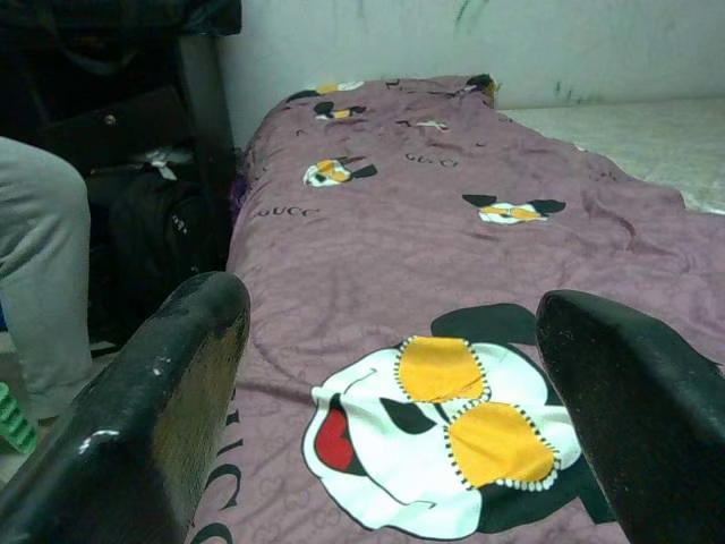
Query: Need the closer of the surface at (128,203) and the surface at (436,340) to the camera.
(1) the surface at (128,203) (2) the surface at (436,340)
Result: 2
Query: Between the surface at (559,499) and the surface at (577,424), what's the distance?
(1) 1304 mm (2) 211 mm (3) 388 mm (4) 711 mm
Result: 2
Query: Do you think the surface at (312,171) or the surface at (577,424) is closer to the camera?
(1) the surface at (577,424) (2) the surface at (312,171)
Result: 1
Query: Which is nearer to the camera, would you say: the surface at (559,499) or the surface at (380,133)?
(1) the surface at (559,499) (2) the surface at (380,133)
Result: 1
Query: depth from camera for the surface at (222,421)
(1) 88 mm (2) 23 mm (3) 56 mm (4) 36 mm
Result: 1
